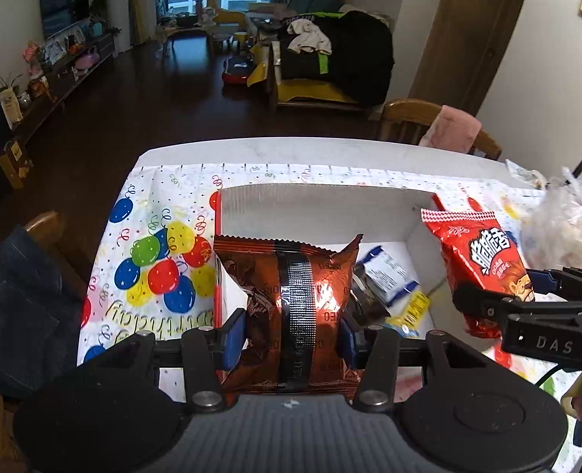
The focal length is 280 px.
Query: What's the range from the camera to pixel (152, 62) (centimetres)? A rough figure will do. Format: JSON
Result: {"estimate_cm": 268}
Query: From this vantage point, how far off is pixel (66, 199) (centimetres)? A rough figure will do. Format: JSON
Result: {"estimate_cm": 131}
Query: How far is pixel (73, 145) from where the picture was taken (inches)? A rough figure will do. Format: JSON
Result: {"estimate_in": 64}
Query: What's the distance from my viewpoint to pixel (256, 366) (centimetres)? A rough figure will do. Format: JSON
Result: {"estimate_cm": 12}
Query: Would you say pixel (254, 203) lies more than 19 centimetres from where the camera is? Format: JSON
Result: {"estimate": true}
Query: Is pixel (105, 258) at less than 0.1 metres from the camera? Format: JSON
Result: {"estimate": false}
